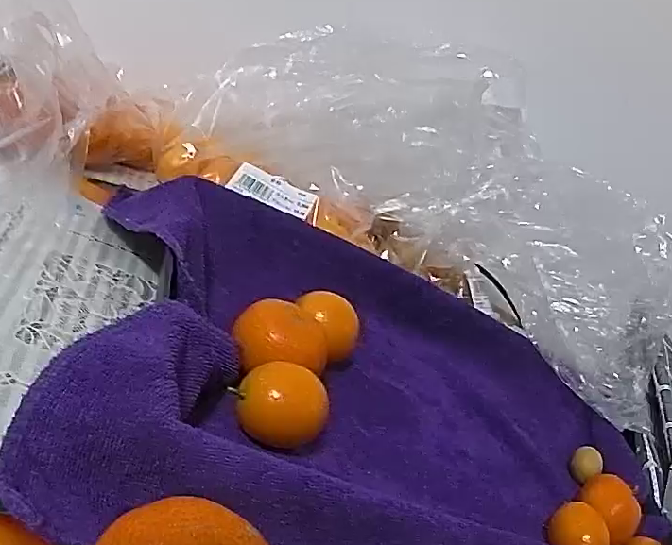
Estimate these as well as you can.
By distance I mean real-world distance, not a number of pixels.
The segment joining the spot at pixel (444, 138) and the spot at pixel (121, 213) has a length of 28.8 centimetres.
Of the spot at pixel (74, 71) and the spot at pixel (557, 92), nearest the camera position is the spot at pixel (74, 71).
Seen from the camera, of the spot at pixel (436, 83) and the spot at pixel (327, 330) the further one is the spot at pixel (436, 83).
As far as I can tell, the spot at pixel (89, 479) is 13.2 centimetres from the camera.
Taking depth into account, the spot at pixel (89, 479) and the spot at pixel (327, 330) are 14.9 centimetres apart.
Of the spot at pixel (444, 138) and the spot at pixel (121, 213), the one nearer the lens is the spot at pixel (121, 213).
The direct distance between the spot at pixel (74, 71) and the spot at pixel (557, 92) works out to 43.2 centimetres.
